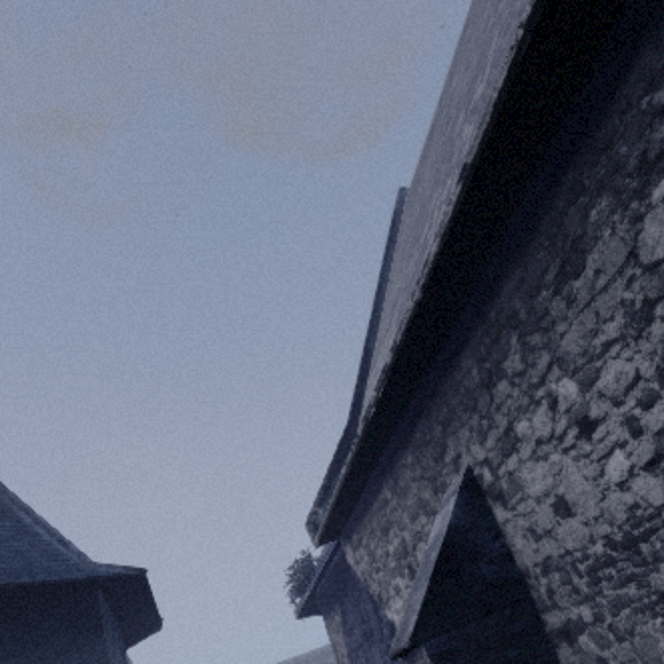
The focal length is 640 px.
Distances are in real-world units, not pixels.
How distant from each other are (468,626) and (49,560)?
662cm

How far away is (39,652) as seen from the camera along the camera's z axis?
7.95 m

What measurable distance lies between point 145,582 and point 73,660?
1346 mm

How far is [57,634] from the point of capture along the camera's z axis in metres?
8.24

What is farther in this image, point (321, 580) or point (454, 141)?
point (321, 580)

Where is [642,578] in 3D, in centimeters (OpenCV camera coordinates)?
(184, 146, 351)

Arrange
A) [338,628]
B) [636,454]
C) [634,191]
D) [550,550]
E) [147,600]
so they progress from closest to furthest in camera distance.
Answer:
1. [634,191]
2. [636,454]
3. [550,550]
4. [147,600]
5. [338,628]

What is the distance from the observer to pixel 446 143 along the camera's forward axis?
28.3 feet

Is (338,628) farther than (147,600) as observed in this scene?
Yes

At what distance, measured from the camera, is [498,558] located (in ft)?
15.9

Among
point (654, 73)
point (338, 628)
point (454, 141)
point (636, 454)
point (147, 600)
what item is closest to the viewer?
point (654, 73)

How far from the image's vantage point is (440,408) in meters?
5.66

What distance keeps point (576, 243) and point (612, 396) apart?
908 mm

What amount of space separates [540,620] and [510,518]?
2.64ft

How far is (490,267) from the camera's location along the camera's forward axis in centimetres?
456

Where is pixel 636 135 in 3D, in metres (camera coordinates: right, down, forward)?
(1.52, -0.96, 3.16)

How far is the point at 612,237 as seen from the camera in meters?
3.40

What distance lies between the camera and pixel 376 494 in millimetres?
7672

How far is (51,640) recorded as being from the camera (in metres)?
8.15

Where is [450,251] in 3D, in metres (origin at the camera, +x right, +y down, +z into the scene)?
(0.82, -0.52, 4.35)

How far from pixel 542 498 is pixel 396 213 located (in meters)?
9.98

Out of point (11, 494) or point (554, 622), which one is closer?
point (554, 622)

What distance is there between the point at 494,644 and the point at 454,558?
2.24 feet
